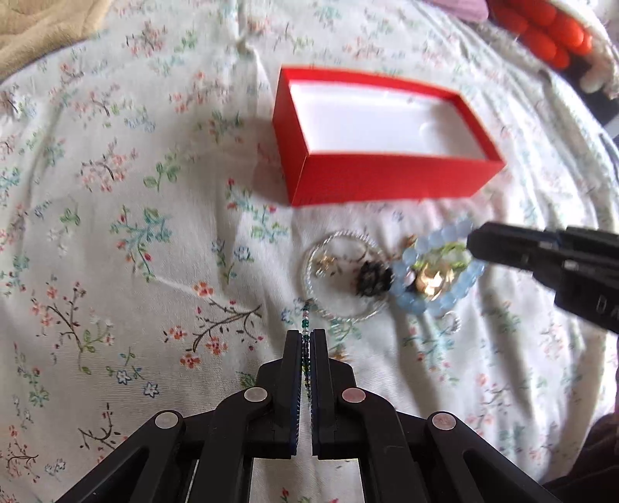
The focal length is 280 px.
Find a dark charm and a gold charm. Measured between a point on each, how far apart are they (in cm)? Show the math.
Dark charm: pixel (375, 278), depth ≈ 18.4 cm
Gold charm: pixel (435, 278), depth ≈ 19.0 cm
Gap in the image plane ≈ 4.7 cm
Depth gap = 19.0 − 18.4 = 0.6 cm
Total distance = √(gap in the image plane² + depth gap²) = √(4.7² + 0.6²) = 4.7 cm
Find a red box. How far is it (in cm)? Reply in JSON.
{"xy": [359, 138], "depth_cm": 18.8}
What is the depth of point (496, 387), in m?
0.178
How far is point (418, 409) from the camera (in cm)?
16.2
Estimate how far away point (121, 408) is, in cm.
12.4
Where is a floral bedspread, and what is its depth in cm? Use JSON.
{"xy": [153, 245], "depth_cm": 16.3}
